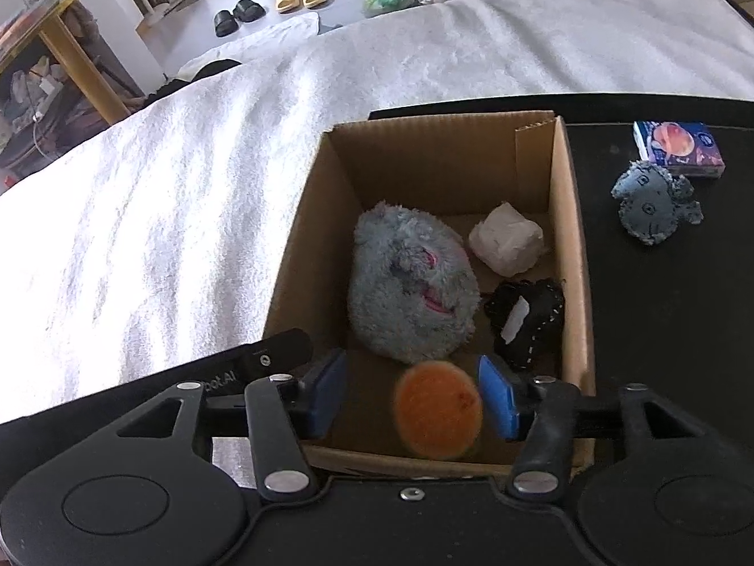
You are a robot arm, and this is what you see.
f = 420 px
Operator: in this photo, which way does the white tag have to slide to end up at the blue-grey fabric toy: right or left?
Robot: right
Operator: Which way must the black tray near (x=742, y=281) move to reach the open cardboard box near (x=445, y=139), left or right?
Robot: left
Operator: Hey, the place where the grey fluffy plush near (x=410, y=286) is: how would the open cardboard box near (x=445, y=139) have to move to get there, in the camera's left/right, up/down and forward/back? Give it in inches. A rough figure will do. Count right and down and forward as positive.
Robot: (-1, 3, -1)
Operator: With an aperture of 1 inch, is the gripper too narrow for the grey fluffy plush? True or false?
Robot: True
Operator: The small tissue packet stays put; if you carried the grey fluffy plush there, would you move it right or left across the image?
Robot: right
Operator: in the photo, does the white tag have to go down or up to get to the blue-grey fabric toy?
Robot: up
